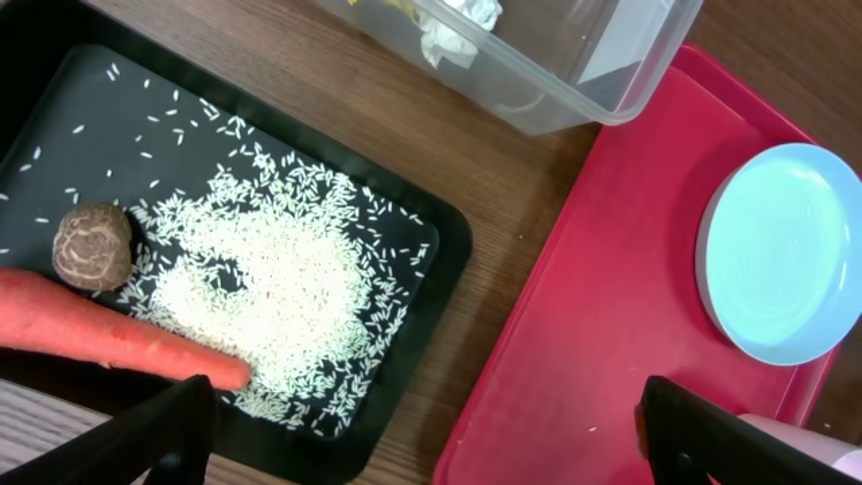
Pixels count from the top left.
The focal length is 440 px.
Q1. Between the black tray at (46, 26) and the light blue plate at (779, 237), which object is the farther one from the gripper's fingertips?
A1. The light blue plate

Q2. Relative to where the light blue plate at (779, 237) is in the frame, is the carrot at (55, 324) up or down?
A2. Down

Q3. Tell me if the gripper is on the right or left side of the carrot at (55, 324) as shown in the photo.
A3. Right

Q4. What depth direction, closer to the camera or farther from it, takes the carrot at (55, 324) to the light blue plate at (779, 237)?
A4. Farther

